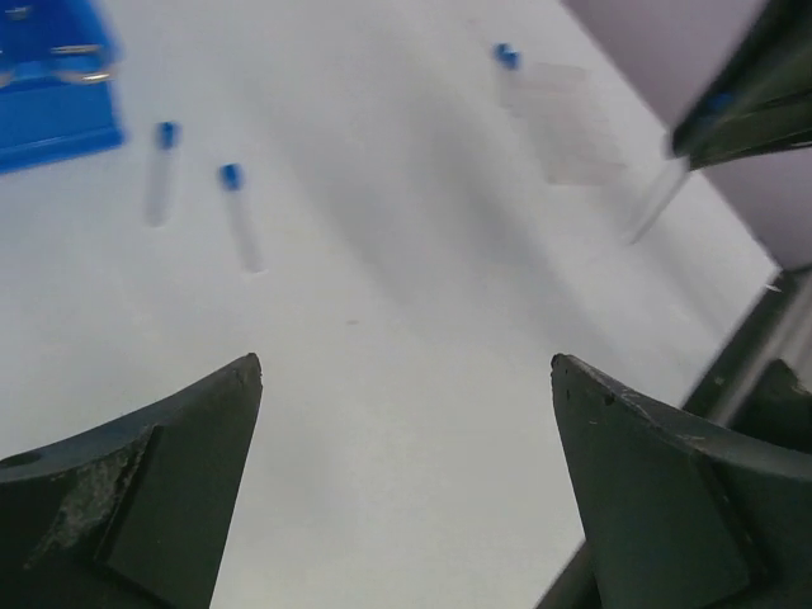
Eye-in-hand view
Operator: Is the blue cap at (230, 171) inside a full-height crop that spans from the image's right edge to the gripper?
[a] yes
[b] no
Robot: b
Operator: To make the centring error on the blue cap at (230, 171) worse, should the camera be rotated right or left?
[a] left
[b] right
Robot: b
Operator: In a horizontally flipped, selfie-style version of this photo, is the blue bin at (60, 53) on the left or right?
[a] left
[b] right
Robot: b
